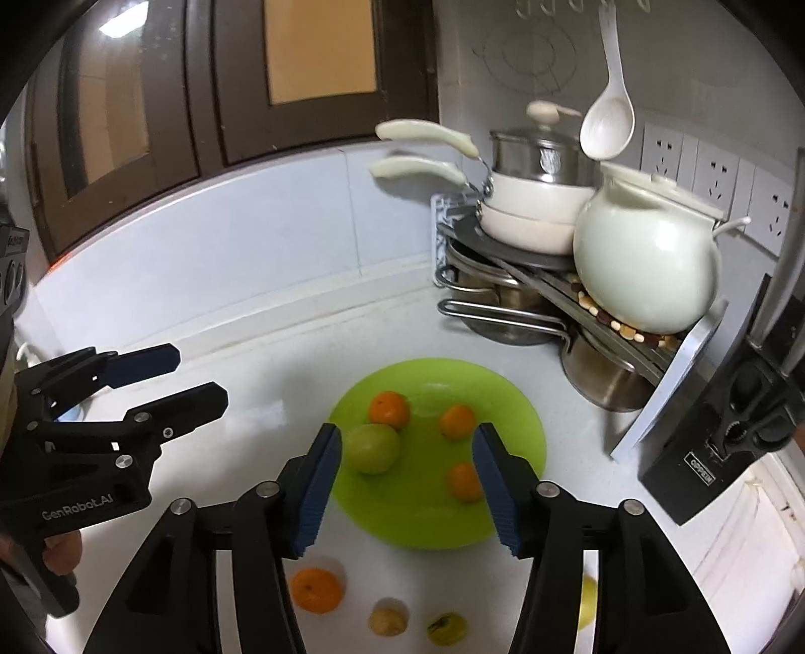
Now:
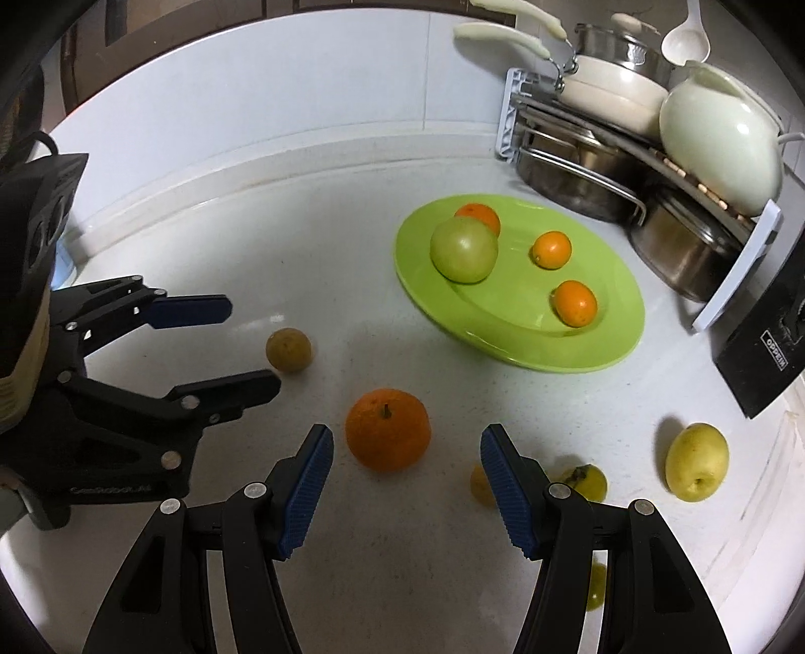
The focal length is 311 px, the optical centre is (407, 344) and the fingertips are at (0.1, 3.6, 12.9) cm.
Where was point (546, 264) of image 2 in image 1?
[452, 438]
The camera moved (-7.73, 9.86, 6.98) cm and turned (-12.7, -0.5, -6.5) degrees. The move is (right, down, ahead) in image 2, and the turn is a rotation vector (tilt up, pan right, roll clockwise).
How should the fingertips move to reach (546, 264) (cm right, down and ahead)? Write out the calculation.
Match in image 1: (452, 438)
Lens distortion: too large to triangulate
Estimated depth ≈ 23.9 cm
Right of the camera ≈ 11.8 cm
Down from the camera ≈ -6.8 cm
Offset = (right, down, depth) − fingertips = (11.8, -6.8, 23.9) − (0.1, 3.6, 12.9) = (11.7, -10.4, 11.0) cm
Would the fingertips close on that exact spot? no
